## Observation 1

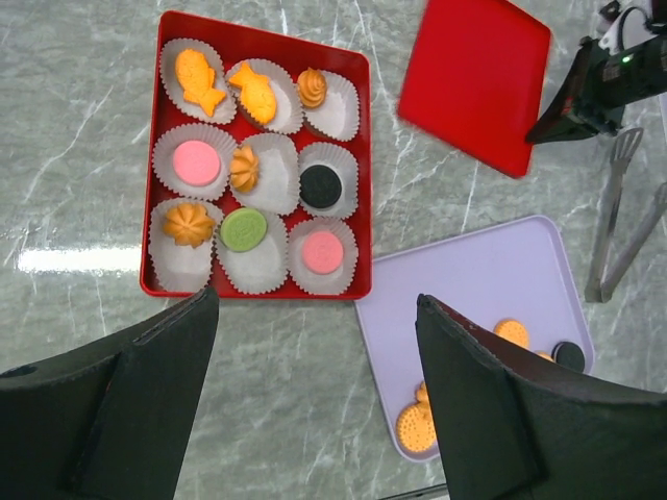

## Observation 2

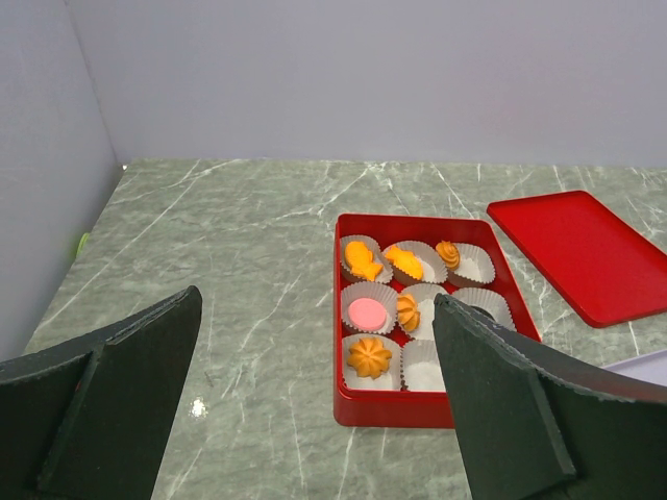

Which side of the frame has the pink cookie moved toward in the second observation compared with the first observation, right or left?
right

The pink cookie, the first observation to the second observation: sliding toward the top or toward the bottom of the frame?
toward the bottom

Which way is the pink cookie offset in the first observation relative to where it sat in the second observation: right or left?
left

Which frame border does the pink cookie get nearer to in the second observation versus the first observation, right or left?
right

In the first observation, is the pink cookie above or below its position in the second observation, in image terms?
above

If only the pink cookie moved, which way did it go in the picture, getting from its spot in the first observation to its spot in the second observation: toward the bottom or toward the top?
toward the bottom

